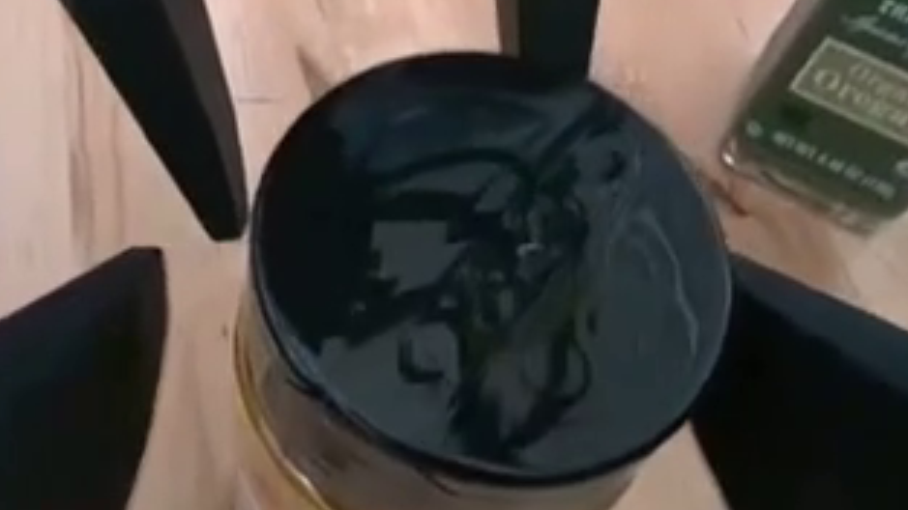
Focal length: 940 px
how wide would u say the black lid is
No need to be exact.
Answer:
39 millimeters
